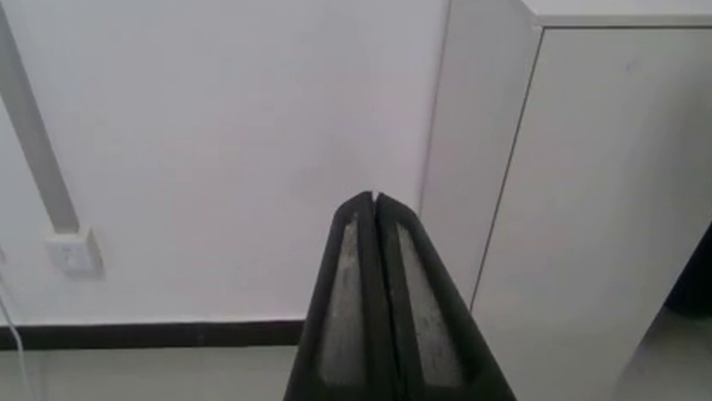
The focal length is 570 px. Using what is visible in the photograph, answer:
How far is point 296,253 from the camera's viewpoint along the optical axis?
3.079 ft

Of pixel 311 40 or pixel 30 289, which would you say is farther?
pixel 30 289

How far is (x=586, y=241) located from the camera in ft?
1.92

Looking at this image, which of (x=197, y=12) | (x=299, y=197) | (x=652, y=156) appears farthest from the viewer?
(x=299, y=197)

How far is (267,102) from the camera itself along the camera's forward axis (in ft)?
2.50

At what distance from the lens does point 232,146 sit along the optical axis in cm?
79.6

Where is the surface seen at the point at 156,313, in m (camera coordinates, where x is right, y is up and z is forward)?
(-0.365, -0.206, 1.004)

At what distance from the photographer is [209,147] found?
31.31 inches

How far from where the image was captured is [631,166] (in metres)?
0.53

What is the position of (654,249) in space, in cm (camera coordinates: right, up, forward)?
(31.2, -5.3, 60.8)

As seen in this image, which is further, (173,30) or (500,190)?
(173,30)

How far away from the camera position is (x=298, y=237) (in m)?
0.92

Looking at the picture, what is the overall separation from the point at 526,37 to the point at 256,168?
0.47 m

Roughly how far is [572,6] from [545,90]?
0.06 m

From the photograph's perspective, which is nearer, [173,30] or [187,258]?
[173,30]

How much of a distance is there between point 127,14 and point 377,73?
0.31m

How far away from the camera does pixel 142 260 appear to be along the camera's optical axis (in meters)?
0.92

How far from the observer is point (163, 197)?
0.84 metres

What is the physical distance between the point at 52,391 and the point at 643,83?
102.7 centimetres

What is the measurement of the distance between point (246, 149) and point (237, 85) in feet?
0.32

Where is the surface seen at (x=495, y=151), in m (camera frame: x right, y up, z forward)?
(0.129, 0.045, 0.540)

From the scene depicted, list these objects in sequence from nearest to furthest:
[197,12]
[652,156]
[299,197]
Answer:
1. [652,156]
2. [197,12]
3. [299,197]

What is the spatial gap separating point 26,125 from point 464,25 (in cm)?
57.0
